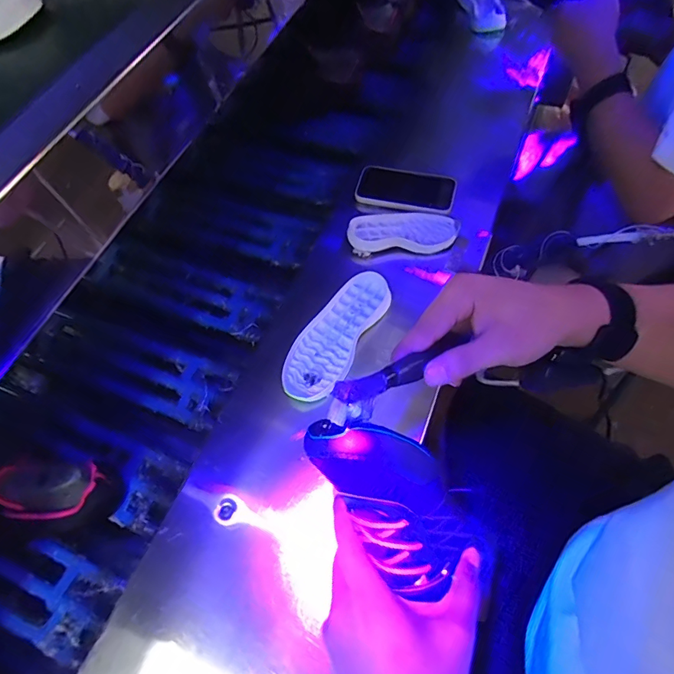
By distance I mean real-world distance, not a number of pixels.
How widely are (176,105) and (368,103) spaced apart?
0.406 metres

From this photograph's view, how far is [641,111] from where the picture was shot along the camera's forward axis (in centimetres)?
59.5

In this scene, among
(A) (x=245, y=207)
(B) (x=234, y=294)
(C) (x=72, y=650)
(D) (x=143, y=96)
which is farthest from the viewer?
(D) (x=143, y=96)

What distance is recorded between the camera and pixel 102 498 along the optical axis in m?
0.517

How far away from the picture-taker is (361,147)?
0.929m

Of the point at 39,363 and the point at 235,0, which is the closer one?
the point at 39,363

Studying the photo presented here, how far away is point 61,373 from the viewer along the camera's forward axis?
65.2 cm

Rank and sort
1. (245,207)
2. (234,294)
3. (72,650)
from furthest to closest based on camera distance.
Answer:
(245,207) > (234,294) > (72,650)

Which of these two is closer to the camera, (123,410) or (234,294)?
(123,410)

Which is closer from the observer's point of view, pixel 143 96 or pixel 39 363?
pixel 39 363

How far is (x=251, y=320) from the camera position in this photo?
2.170ft

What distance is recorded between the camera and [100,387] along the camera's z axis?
2.078 ft

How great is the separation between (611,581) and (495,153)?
0.815m

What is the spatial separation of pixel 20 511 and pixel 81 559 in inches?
4.03

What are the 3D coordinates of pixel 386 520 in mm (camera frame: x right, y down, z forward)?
(32, 121, 287)

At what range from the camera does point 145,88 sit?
88.0 centimetres

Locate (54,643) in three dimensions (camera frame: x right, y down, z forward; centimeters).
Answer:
(-31.6, 34.2, 48.8)

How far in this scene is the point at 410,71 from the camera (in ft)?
3.067

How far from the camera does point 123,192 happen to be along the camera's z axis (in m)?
0.839

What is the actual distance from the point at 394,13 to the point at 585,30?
490 millimetres

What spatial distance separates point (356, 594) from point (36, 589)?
0.464 meters

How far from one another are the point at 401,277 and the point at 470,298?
333 mm

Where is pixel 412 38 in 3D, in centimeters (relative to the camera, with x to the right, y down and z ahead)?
(17.1, -67.1, 98.2)
